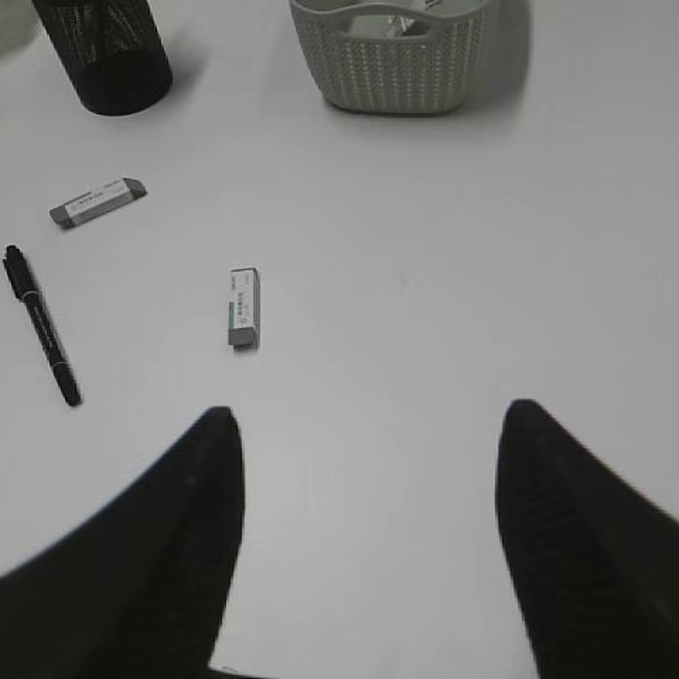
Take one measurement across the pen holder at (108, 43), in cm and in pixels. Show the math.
True size ~ 7.4 cm
Edges: (63, 64), (156, 30)
Size in the image = sqrt((156 - 63)**2 + (64 - 30)**2) = 99 px
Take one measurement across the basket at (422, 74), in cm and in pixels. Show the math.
True size ~ 12.6 cm
Edges: (306, 57), (484, 57)
Size in the image = 484 - 306 = 178 px
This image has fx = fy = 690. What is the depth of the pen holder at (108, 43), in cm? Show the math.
Distance = focal length * true size / size in the image = 690 * 7.4 / 99 = 51.6 cm
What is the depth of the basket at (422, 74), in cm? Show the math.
Distance = focal length * true size / size in the image = 690 * 12.6 / 178 = 48.8 cm
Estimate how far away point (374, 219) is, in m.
0.467
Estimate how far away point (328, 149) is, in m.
0.511
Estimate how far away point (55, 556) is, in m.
0.076
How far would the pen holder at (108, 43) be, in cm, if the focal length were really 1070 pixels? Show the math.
Distance = focal length * true size / size in the image = 1070 * 7.4 / 99 = 80.0 cm
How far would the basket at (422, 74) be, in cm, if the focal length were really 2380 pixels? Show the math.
Distance = focal length * true size / size in the image = 2380 * 12.6 / 178 = 168.5 cm
